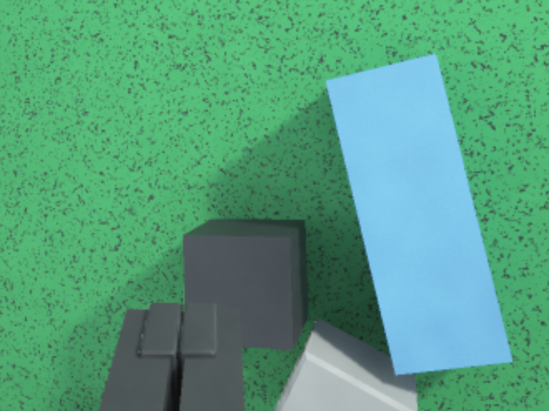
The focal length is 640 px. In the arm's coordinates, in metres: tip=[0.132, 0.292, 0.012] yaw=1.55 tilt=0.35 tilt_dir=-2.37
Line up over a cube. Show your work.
Cube: at (252, 275)
Spot straight below the gripper: (251, 279)
Gap right in the image ≈ 0.001 m
Gap up in the image ≈ 0.002 m
Image right, in the arm's axes = (cos(yaw), sin(yaw)) = (cos(1.55), sin(1.55)) = (0.021, 1.000)
Image up, in the arm's axes = (-sin(yaw), cos(yaw)) = (-1.000, 0.021)
Move = gap right × image right + gap up × image up = 0.001 × (0.021, 1.000) + 0.002 × (-1.000, 0.021) = (-0.002, 0.001) m
New position = tip + move = (0.132, 0.292) + (-0.002, 0.001) = (0.130, 0.293) m
Distance to move = √((-0.002)² + 0.001²) = 0.002 m
Lined up before the move (within 0.02 m)? 0.002 < 0.02, so yes
